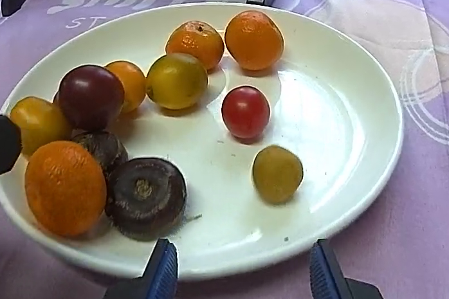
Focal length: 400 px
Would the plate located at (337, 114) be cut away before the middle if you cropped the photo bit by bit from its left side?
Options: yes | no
no

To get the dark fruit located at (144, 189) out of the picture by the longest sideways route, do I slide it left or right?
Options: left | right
right

